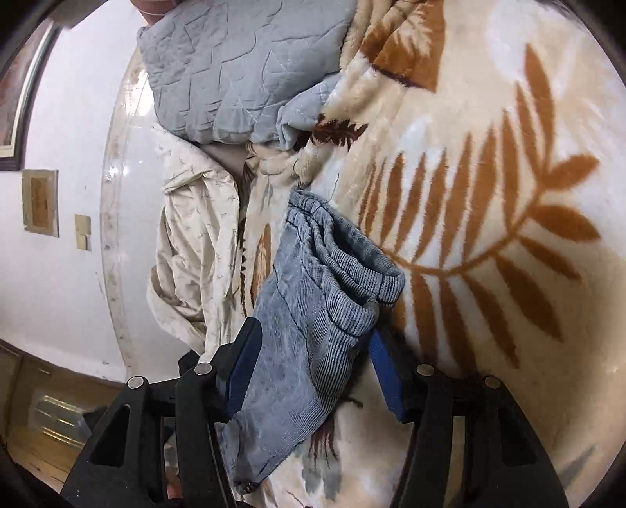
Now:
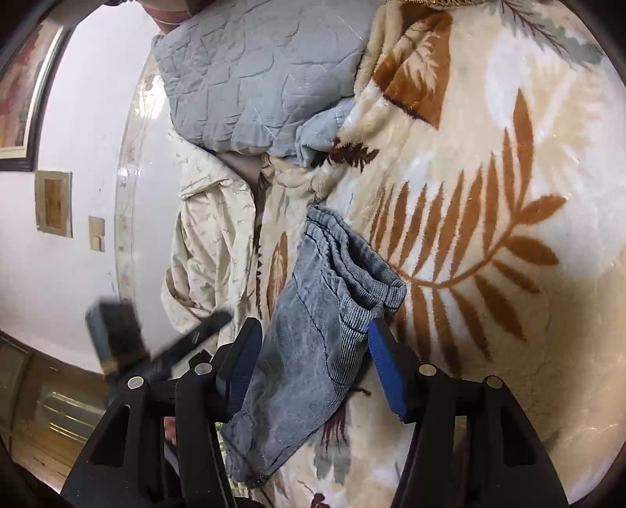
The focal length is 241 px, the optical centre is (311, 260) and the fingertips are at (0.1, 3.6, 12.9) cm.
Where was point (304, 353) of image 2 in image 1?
[286, 356]
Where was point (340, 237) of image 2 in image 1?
[324, 220]
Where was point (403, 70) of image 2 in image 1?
[393, 39]
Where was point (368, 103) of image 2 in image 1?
[355, 75]
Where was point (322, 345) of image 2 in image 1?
[304, 347]
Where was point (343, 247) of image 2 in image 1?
[327, 231]
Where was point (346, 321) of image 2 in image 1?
[335, 321]
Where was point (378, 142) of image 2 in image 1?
[366, 117]
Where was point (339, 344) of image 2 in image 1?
[326, 348]
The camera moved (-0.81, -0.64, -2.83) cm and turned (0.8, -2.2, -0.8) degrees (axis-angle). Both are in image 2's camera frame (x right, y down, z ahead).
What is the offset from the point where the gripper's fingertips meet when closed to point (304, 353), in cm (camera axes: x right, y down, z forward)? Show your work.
In image 1: (286, 356)
Lens distortion: too large to triangulate
Depth by eye ≈ 21.8 cm
Right of the camera ≈ -0.7 cm
Down from the camera ≈ 8.9 cm
Offset = (right, down, depth) - fingertips = (-0.7, 8.9, 21.8) - (0.1, 3.6, 12.9) = (-0.8, 5.3, 8.9) cm
Is that point where the fingertips would close? no
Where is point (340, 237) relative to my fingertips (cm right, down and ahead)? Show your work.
In image 1: (324, 220)
Lens distortion: small
Without the rotation = (324, 220) rotated by (-0.8, 2.2, 0.8) degrees = (334, 224)
Disparity in y = 224 - 237 = -13 px
Pixels from centre = 224 - 260 = -36 px
Depth = (focal length × move down - pixels from centre × move ahead) / disparity = (241 × (-0.64) - (-36) × (-2.83)) / (-13) = (-154.24 - 101.88) / (-13) = -256.12 / (-13) = 19.7 cm
Right of the camera = (x - centre x) × depth / focal length = (340 - 311) × 19.7 / 241 = 2.4 cm
Down from the camera = (y - centre y) × depth / focal length = (237 - 260) × 19.7 / 241 = -1.9 cm
Offset = (right, down, depth) - fingertips = (2.4, -1.9, 19.7) - (0.1, 3.6, 12.9) = (2.3, -5.5, 6.8) cm
Is that point where the fingertips would close? no
